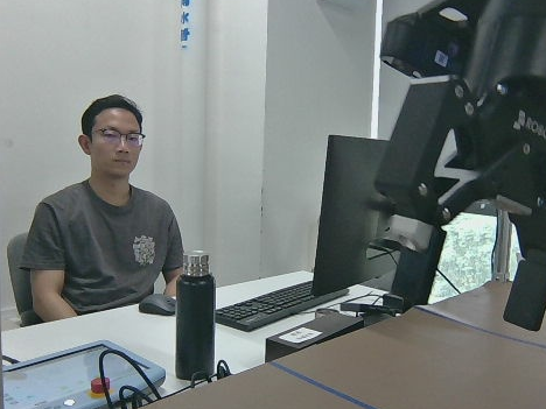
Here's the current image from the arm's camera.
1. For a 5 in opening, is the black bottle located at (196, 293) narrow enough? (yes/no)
Yes.
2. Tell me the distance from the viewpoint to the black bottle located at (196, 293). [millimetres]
Somewhere near 958 mm.
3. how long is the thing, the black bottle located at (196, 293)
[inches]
Probably 8.9 in.
